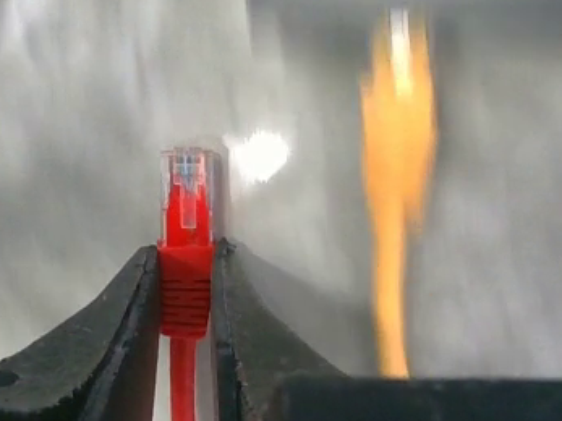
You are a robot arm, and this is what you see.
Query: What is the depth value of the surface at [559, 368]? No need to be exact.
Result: 6 inches
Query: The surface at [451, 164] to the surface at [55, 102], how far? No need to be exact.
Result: 4 inches
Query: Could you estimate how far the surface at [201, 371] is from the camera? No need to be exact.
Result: 6 inches
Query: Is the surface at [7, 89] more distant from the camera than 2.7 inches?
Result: Yes
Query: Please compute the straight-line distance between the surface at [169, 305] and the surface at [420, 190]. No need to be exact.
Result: 2 inches
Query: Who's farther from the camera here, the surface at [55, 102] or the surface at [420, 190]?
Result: The surface at [55, 102]
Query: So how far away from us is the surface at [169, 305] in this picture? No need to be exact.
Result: 6 inches
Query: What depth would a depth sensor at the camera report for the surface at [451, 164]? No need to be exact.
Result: 5 inches
